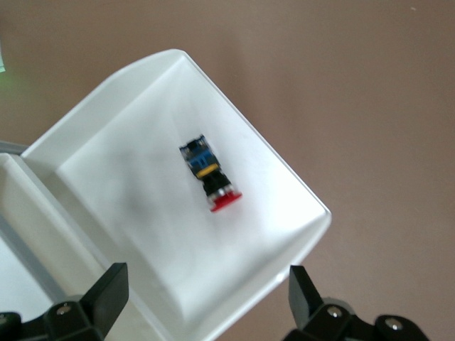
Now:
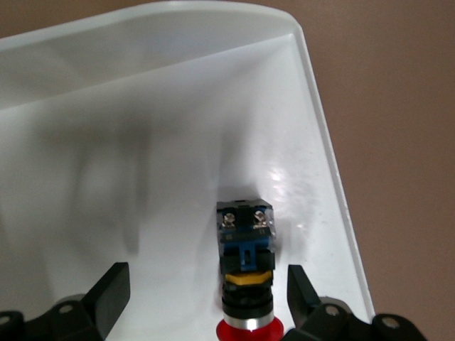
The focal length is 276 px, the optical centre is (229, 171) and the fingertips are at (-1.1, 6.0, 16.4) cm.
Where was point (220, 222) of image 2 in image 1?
[184, 155]
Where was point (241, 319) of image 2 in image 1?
[215, 191]
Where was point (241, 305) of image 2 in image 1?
[212, 186]
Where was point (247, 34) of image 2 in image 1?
[161, 68]
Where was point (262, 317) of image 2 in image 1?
[224, 186]
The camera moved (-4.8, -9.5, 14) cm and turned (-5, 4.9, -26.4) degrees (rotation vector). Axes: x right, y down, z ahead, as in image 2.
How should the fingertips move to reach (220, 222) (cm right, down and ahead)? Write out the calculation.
In image 1: (184, 155)
Lens distortion: small
Corrected for the turn = (184, 155) rotated by (5, -4.9, 26.4) degrees = (177, 107)
Shift in y = 107 − 222 = -115 px
Pixels from centre = 107 − 171 = -64 px
Depth = (focal length × move down − pixels from centre × move ahead) ÷ shift = (276 × (-9.5) − (-64) × 14) ÷ (-115) = (-2622 − (-896)) ÷ (-115) = -1726 ÷ (-115) = 15.0 cm
Right of the camera = (x − centre x) × depth ÷ focal length = (220 − 229) × 15.0 ÷ 276 = -0.5 cm
Down from the camera = (y − centre y) × depth ÷ focal length = (222 − 171) × 15.0 ÷ 276 = 2.8 cm
Offset = (right, down, depth) − fingertips = (-0.5, 2.8, 15.0) − (-1.1, 6.0, 16.4) = (0.6, -3.2, -1.4) cm
Between the fingers? no
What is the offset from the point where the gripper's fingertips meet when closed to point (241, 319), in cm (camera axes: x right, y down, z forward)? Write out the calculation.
In image 1: (215, 191)
Lens distortion: small
Corrected for the turn = (215, 191) rotated by (5, -4.9, 26.4) degrees = (190, 154)
Shift in y = 154 − 319 = -165 px
Pixels from centre = 154 − 171 = -17 px
Depth = (focal length × move down − pixels from centre × move ahead) ÷ shift = (276 × (-9.5) − (-17) × 14) ÷ (-165) = (-2622 − (-238)) ÷ (-165) = -2384 ÷ (-165) = 14.4 cm
Right of the camera = (x − centre x) × depth ÷ focal length = (241 − 229) × 14.4 ÷ 276 = 0.6 cm
Down from the camera = (y − centre y) × depth ÷ focal length = (319 − 171) × 14.4 ÷ 276 = 7.7 cm
Offset = (right, down, depth) − fingertips = (0.6, 7.7, 14.4) − (-1.1, 6.0, 16.4) = (1.7, 1.7, -2.0) cm
Between the fingers? maybe
